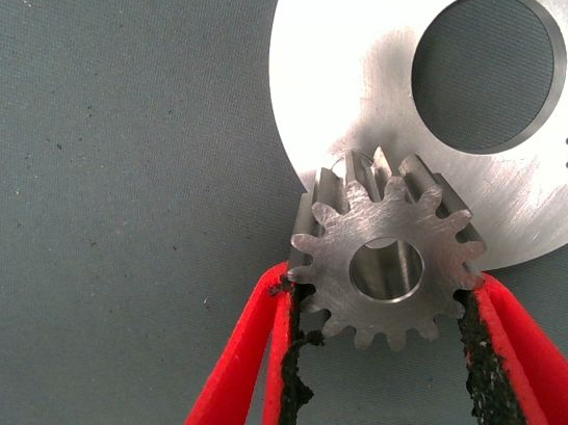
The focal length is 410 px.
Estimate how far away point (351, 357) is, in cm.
16.6
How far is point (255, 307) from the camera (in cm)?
8.0
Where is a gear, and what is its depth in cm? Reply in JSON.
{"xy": [378, 276], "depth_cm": 9.1}
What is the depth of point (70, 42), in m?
0.13
